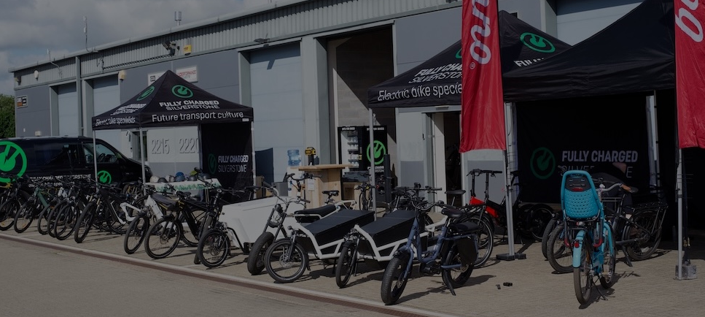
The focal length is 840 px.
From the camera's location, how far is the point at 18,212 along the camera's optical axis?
1681 centimetres

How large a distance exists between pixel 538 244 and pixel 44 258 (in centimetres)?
763

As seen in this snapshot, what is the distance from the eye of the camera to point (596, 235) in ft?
26.7

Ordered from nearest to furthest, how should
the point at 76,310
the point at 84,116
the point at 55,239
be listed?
1. the point at 76,310
2. the point at 55,239
3. the point at 84,116

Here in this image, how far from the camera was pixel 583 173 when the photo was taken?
8.20 meters

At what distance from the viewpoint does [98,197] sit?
15304mm

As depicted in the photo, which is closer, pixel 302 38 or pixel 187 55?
pixel 302 38

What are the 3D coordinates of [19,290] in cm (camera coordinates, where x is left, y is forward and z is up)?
(402, 1011, -159)

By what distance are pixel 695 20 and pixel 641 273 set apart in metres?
2.86

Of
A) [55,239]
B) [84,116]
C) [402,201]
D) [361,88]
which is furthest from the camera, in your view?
[84,116]

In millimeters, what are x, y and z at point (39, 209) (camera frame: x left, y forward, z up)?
(6696, 17892, -1082)

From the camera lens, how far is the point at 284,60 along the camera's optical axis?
22.4 meters

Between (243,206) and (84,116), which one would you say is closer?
(243,206)

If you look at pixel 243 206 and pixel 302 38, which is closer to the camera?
pixel 243 206

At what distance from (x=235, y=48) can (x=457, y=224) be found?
1556 cm

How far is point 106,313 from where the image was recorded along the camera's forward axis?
27.9 feet

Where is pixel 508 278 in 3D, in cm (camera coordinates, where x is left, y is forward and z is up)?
(-180, 971, -138)

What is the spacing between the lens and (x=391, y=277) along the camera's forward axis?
329 inches

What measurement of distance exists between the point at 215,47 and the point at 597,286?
697 inches

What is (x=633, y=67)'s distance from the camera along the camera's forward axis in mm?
9943

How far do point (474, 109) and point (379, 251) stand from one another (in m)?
2.66

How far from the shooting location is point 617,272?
31.7 feet

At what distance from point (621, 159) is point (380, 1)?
795 centimetres
